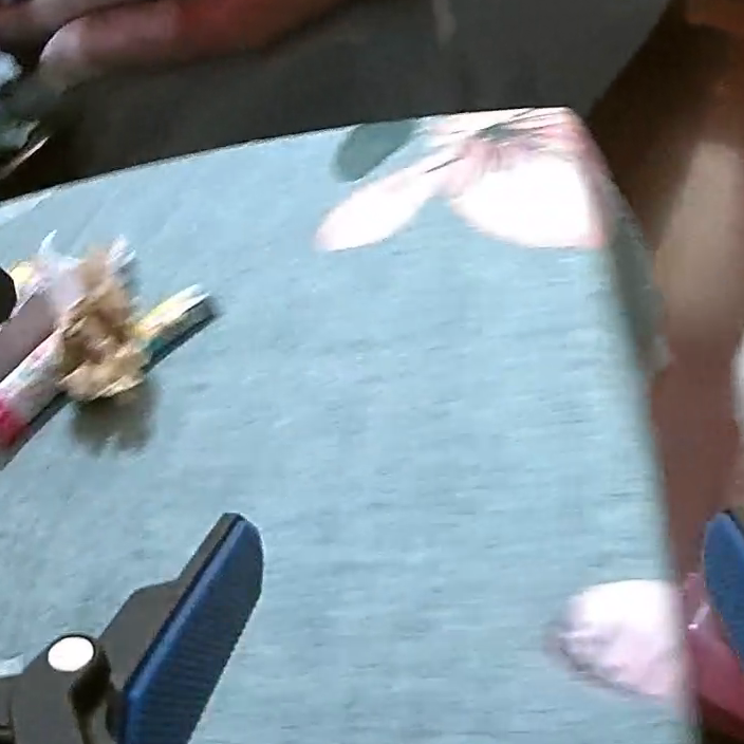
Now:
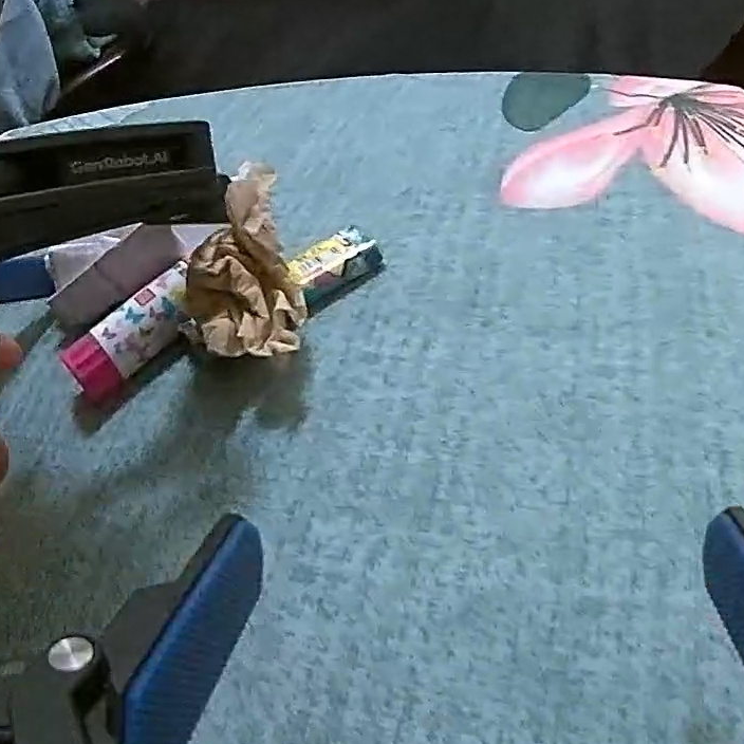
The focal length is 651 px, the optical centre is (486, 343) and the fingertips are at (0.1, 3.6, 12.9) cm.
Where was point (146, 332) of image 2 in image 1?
[33, 386]
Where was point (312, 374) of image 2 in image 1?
[156, 405]
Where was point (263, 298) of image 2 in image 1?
[111, 349]
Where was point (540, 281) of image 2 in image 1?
[339, 309]
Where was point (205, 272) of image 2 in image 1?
[67, 334]
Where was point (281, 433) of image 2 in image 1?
[131, 453]
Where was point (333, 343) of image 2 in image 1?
[175, 379]
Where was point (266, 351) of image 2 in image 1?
[111, 392]
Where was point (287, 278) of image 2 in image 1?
[134, 331]
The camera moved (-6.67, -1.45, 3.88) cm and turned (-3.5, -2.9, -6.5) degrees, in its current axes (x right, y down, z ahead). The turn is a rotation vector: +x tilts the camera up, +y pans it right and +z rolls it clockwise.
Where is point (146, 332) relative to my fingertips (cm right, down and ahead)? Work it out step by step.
Match in image 1: (33, 386)
Lens distortion: too large to triangulate
Depth ≈ 21.1 cm
Right of the camera ≈ -12.2 cm
Down from the camera ≈ -0.4 cm
Offset = (right, down, depth) - fingertips = (-12.2, -0.4, 21.1) - (0.1, 3.6, 12.9) = (-12.3, -4.0, 8.2) cm
Is that point where the fingertips would close? no
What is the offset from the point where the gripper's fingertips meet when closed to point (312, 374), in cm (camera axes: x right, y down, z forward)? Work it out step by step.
Match in image 1: (156, 405)
Lens distortion: too large to triangulate
Depth ≈ 21.2 cm
Right of the camera ≈ -5.8 cm
Down from the camera ≈ 1.1 cm
Offset = (right, down, depth) - fingertips = (-5.8, 1.1, 21.2) - (0.1, 3.6, 12.9) = (-5.9, -2.5, 8.3) cm
Is that point where the fingertips would close? no
